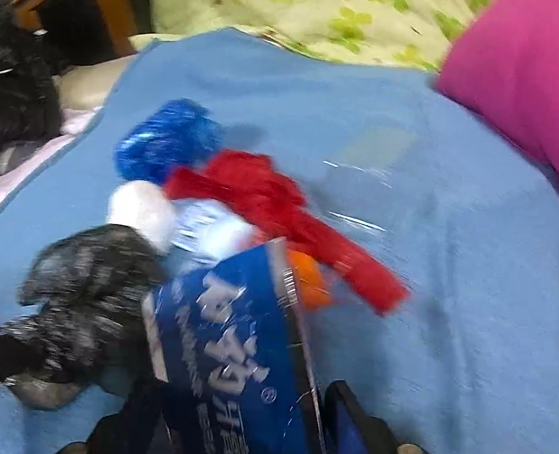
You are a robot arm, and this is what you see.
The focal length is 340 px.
Do you have the blue box in sight? Return a boolean.
True
What is the distance between point (241, 331) and point (105, 264), measured point to point, in millimeters?
96 millimeters
